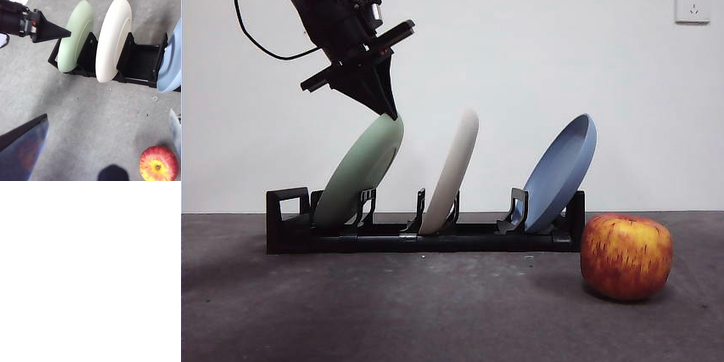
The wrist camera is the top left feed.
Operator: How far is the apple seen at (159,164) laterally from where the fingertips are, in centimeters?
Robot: 8.7 cm right
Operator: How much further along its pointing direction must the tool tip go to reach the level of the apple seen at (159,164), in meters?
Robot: 0.134 m
